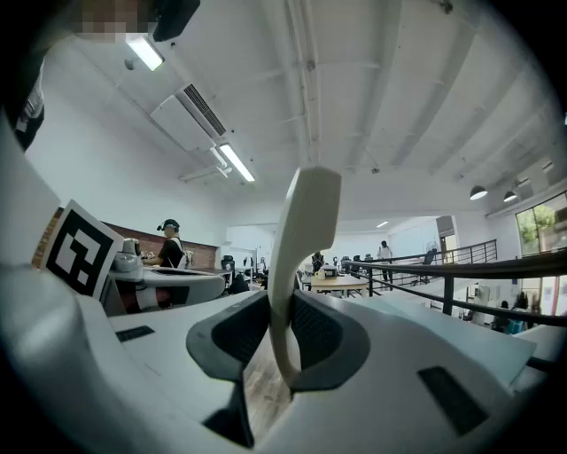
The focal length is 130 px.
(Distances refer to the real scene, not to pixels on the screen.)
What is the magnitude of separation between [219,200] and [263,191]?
1.54 meters

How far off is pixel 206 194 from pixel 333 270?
396.8cm

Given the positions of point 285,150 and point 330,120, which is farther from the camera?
point 285,150

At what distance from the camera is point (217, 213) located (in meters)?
4.13

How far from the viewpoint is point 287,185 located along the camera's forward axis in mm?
4210

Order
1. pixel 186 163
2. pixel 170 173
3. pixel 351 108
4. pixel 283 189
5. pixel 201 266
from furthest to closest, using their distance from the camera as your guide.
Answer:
pixel 283 189 → pixel 201 266 → pixel 186 163 → pixel 170 173 → pixel 351 108

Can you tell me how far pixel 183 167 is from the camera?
2852 millimetres

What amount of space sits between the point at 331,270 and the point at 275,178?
9.955ft

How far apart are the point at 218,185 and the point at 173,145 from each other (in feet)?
5.86

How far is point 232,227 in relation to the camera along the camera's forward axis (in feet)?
15.47

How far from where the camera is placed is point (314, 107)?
1.86m

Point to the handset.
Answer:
(305, 231)

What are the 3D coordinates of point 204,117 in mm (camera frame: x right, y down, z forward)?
(-1131, -1545, 1438)

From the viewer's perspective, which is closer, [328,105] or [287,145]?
[328,105]

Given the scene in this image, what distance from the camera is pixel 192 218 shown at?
3.20 metres

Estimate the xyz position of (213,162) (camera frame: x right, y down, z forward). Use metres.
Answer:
(-1.819, -1.645, 3.100)

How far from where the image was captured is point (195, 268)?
3.17 metres

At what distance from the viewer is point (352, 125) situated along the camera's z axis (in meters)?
2.21
